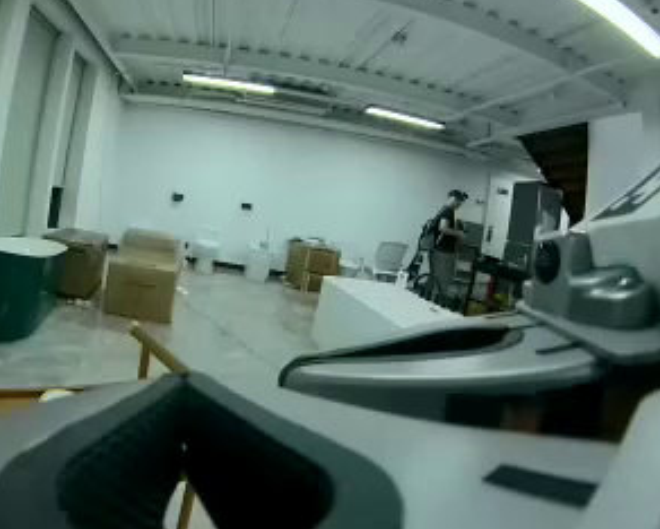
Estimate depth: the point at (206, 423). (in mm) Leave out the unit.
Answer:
94
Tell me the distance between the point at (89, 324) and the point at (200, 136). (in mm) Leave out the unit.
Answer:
2987
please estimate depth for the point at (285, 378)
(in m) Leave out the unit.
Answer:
0.125
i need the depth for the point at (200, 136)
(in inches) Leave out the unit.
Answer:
160.1
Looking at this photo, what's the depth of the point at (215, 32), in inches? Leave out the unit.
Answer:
114.2
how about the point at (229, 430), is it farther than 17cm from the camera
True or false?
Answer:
False.
